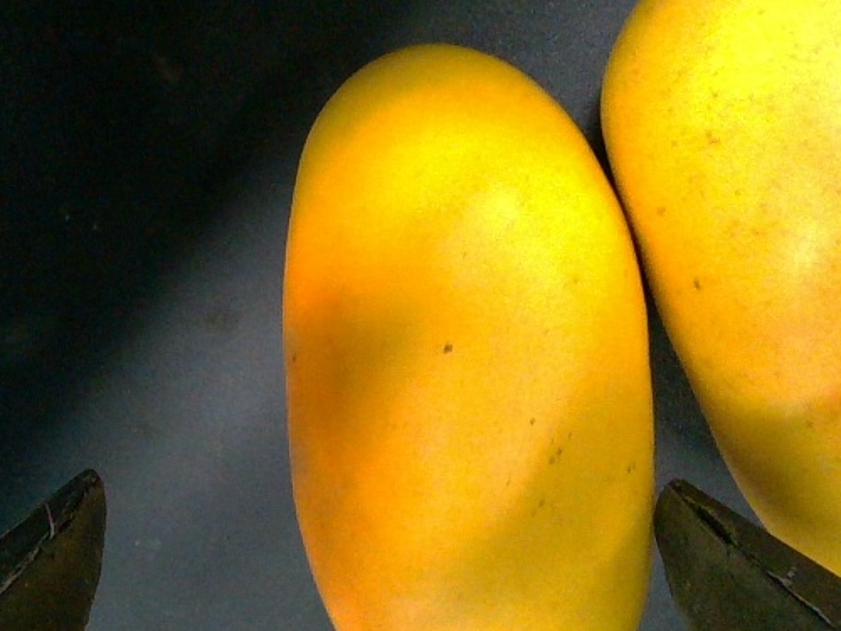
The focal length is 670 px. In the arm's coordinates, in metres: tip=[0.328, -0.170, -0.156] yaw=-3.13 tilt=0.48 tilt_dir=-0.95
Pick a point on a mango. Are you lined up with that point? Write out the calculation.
Mango: at (470, 392)
Going straight down, the gripper lands at: (377, 499)
Error right in the image ≈ 0.013 m
Error up in the image ≈ 0.019 m
Image right, in the arm's axes = (cos(yaw), sin(yaw)) = (cos(-3.13), sin(-3.13)) = (-1.000, -0.012)
Image up, in the arm's axes = (-sin(yaw), cos(yaw)) = (0.012, -1.000)
Move = error right · image right + error up · image up = 0.013 · (-1.000, -0.012) + 0.019 · (0.012, -1.000) = (-0.013, -0.019) m
New position = tip + move = (0.328, -0.170) + (-0.013, -0.019) = (0.315, -0.189) m
Length of the move = √((-0.013)² + (-0.019)²) = 0.023 m
Lined up (within 0.02 m)? 0.023 ≥ 0.02, so no
